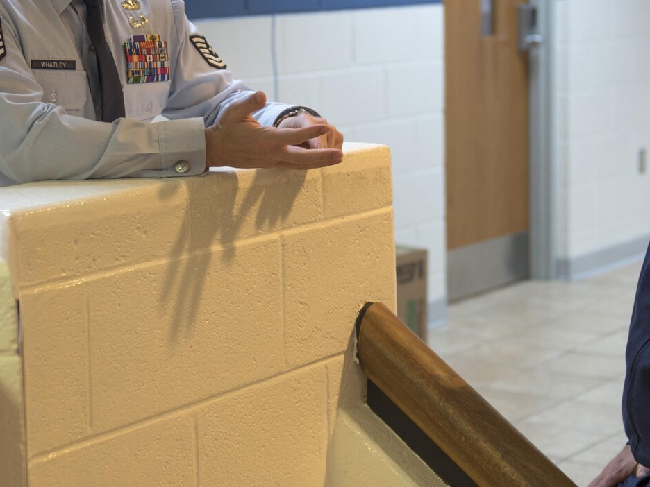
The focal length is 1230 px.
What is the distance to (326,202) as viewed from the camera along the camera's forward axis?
5.37 feet

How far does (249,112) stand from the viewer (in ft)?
4.99

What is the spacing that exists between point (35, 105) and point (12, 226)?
39 centimetres

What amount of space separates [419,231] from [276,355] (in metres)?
3.51

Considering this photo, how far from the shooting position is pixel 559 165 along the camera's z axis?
19.3 ft

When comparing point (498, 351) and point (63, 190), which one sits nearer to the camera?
point (63, 190)

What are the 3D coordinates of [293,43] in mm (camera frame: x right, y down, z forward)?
(-114, -723, 4383)

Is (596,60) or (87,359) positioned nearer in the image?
(87,359)

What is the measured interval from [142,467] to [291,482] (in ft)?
1.01

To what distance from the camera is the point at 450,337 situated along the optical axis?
5087mm

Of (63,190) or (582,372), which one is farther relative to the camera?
(582,372)

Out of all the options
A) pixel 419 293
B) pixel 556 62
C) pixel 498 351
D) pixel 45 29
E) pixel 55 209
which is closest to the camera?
pixel 55 209

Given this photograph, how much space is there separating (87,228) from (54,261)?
55 millimetres

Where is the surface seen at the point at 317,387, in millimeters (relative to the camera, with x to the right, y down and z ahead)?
(-11, 194, 1678)

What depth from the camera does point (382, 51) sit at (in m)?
4.80

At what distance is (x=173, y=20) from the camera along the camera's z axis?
201cm

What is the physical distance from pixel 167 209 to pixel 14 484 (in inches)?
16.0

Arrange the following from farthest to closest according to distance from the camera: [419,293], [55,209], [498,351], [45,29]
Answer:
[498,351] → [419,293] → [45,29] → [55,209]

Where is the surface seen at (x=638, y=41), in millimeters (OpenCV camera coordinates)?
(1625, -1051, 6358)

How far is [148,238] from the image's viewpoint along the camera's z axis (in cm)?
136

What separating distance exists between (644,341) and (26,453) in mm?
914

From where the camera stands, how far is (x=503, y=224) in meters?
5.88

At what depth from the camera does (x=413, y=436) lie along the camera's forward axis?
67.4 inches
